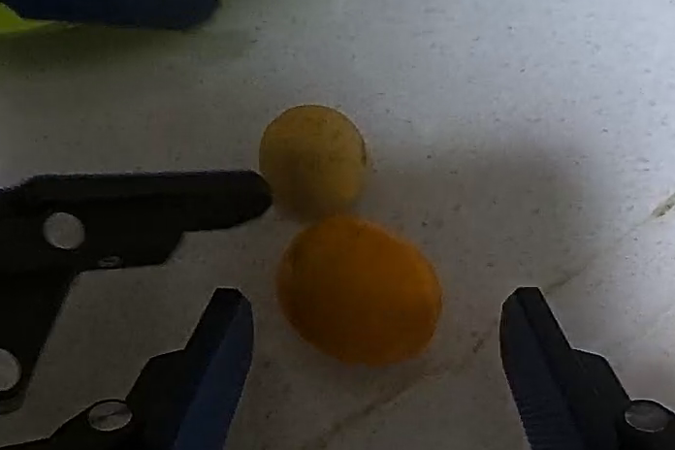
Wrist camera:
Could a parallel gripper set to 7.1 centimetres close around the orange at 359,293? yes
I want to know how far the orange at 359,293 is from the camera. Answer in cm. The camera is 11.9 centimetres from the orange at 359,293.
